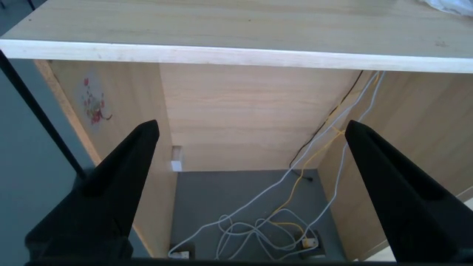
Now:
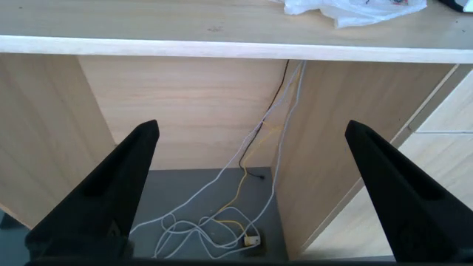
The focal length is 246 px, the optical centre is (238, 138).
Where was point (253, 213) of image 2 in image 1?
[310, 216]
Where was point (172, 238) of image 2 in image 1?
[231, 239]
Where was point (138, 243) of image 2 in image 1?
[197, 246]
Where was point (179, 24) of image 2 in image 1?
[425, 40]
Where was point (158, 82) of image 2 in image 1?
[232, 85]
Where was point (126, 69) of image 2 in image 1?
[203, 71]
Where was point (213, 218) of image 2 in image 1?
[269, 220]
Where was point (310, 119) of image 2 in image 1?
[388, 124]
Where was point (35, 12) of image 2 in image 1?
[279, 25]
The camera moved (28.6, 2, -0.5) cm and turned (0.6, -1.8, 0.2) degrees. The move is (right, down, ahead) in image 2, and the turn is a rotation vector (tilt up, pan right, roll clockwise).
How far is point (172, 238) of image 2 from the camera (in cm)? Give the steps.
Match in image 1: (231, 239)
Lens distortion: small
With the camera's turn undone = (231, 239) rotated by (-0.6, 1.8, -0.2) degrees = (239, 242)
Disparity in x = 239 - 172 = 67 px
Pixels from centre = 239 - 238 = 1 px
Depth = (focal length × move right - pixels from centre × move ahead) / disparity = (246 × 28.6 - 1 × (-0.5)) / 67 = (7035.6 - (-0.5)) / 67 = 7036.1 / 67 = 105.0 cm
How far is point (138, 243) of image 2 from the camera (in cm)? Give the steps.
Match in image 1: (197, 246)
Lens distortion: small
With the camera's turn undone = (197, 246) rotated by (-0.6, 1.8, -0.2) degrees = (205, 249)
Disparity in x = 205 - 138 = 67 px
Pixels from centre = 205 - 238 = -33 px
Depth = (focal length × move right - pixels from centre × move ahead) / disparity = (246 × 28.6 - (-33) × (-0.5)) / 67 = (7035.6 - 16.5) / 67 = 7019.1 / 67 = 104.8 cm
